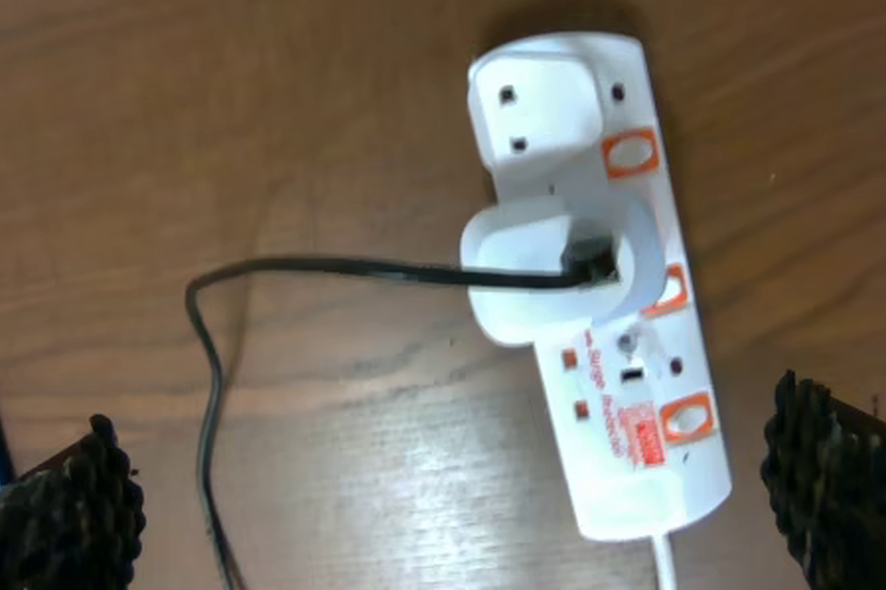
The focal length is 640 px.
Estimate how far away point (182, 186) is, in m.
0.301
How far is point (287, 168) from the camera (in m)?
0.290
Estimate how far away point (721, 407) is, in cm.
27.5
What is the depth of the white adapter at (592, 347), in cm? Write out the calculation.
True span ≈ 20.5 cm
Edges: (527, 38), (633, 538)
Span in the image = sqrt((633 - 527)^2 + (538 - 38)^2) = 511 px
Depth = focal length * true span / span in the image = 640 * 20.5 / 511 = 25.7 cm
